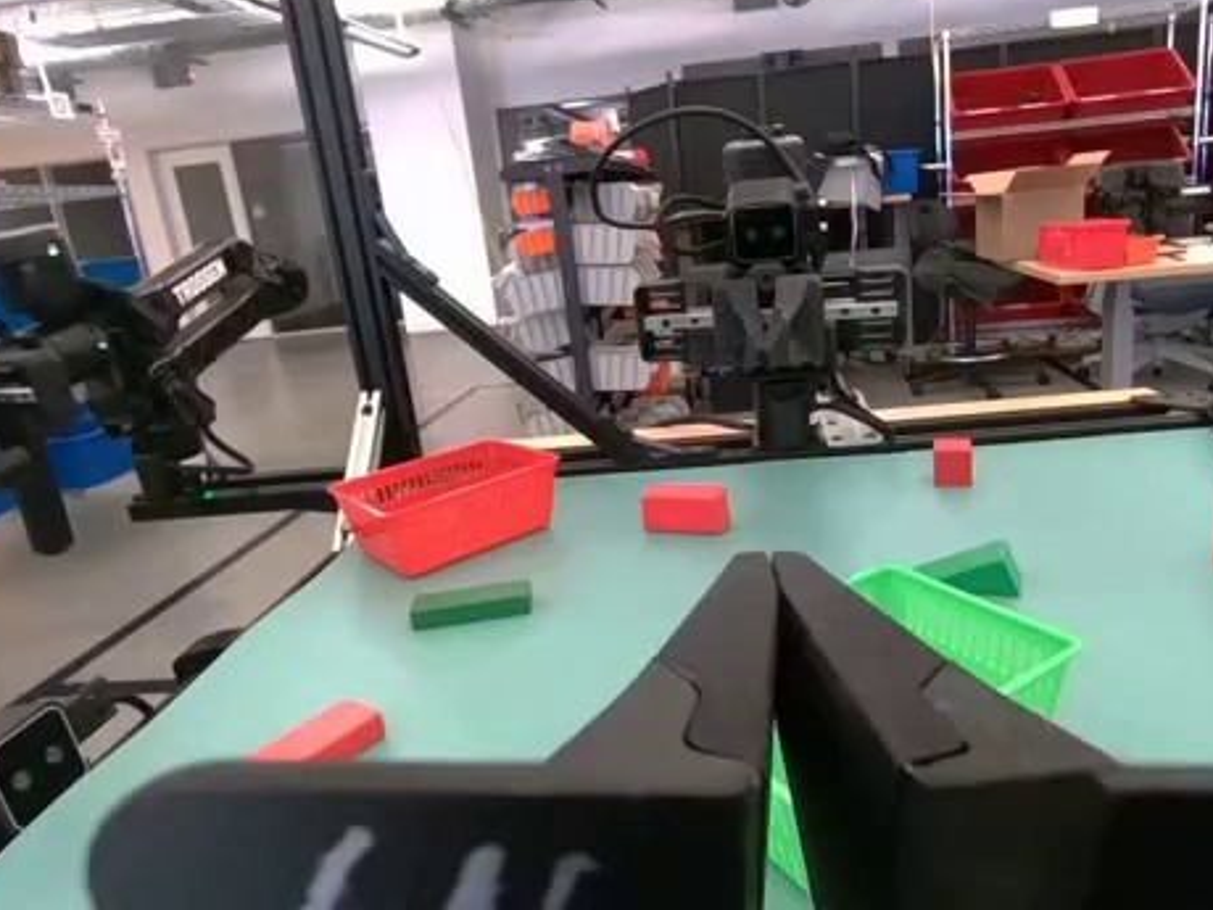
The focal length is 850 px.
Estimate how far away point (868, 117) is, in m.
3.97
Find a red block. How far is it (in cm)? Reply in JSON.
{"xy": [344, 729], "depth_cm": 41.3}
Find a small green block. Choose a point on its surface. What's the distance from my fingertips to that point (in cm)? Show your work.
Where the fingertips would meet: at (766, 584), depth ≈ 10.9 cm
Small green block: at (489, 602), depth ≈ 53.0 cm
Forward = object depth − fingertip depth = 53.0 − 10.9 = 42.1 cm
Right of the fingertips ≈ -13.2 cm
Down from the fingertips ≈ 8.3 cm
Straight-line distance = √(forward² + right² + down²) = √(42.1² + (-13.2)² + 8.3²) = 44.9 cm
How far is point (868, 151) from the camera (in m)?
3.90
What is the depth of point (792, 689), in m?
0.09
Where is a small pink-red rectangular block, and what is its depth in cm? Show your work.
Position in the image: (684, 510)
Opposite edges: (642, 507), (729, 507)
Span in the image = 729 − 642 = 87 px
Actual span ≈ 6.6 cm
Depth = focal length × actual span / span in the image = 850 × 6.6 / 87 = 64.5 cm
